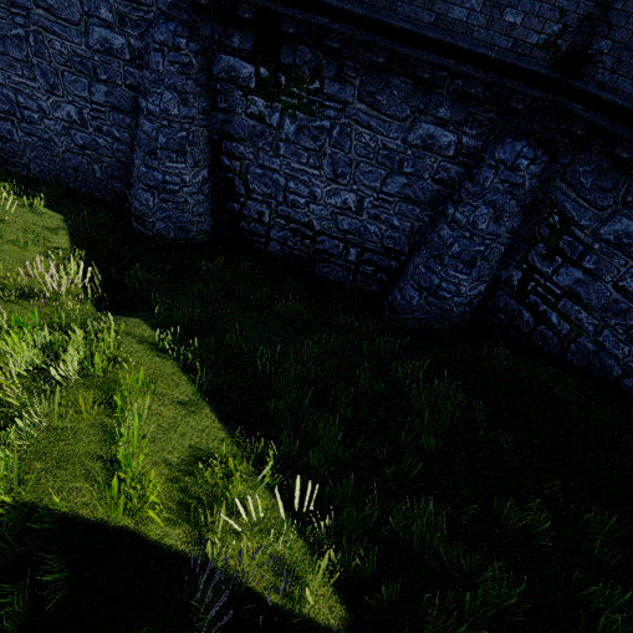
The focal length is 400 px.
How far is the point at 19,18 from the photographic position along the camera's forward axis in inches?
429

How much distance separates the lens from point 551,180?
28.6ft

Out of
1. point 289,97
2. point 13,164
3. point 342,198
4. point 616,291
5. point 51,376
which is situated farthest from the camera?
point 13,164

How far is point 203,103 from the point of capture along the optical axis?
10.4m

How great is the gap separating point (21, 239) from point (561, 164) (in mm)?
12682

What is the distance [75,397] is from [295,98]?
26.9ft

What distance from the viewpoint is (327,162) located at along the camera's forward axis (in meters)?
10.6

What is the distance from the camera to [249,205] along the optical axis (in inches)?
475

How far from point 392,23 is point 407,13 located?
0.30m

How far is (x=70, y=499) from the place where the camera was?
174 inches

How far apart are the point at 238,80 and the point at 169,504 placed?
9.64 m

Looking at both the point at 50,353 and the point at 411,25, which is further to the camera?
the point at 411,25

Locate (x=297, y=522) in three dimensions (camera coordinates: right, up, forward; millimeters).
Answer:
(-235, -2671, 4934)

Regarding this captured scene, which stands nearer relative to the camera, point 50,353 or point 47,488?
point 47,488

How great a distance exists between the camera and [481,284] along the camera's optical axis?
32.0 feet

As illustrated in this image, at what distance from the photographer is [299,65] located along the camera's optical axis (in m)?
9.54

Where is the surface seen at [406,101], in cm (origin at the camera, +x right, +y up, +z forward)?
(202, 477, 928)

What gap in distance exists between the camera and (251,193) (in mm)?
11803

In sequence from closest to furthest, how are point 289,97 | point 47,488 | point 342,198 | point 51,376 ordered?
point 47,488
point 51,376
point 289,97
point 342,198

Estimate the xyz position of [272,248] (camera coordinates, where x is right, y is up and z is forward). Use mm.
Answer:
(-1344, 2081, 12687)

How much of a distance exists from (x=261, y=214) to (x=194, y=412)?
7.47m

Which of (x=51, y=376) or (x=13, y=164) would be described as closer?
(x=51, y=376)

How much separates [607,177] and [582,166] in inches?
25.1
